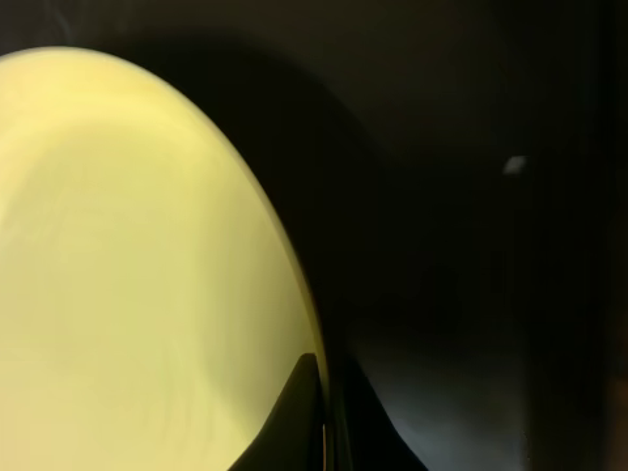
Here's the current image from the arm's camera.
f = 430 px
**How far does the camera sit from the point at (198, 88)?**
0.148 metres.

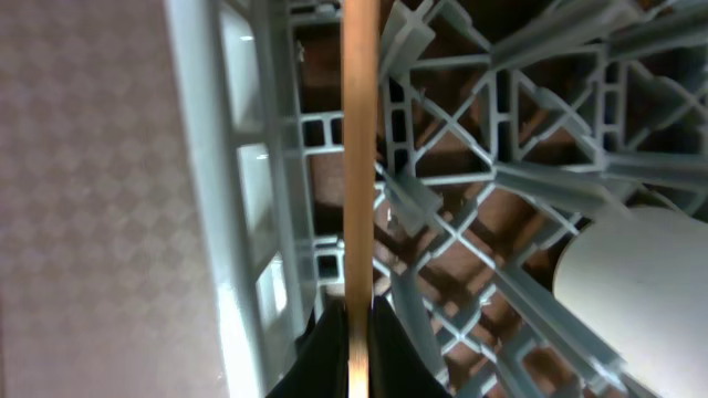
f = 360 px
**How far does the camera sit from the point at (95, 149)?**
0.191 metres.

